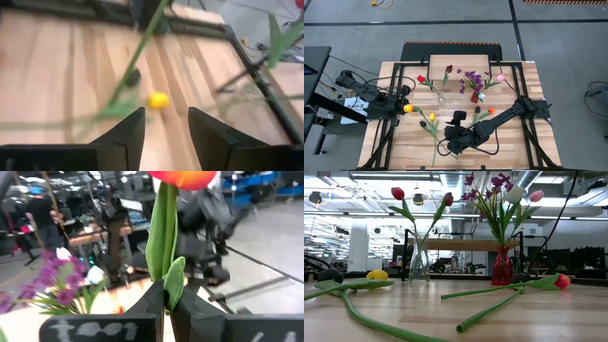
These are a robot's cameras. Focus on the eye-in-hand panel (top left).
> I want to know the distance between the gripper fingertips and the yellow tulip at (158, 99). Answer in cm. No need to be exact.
22
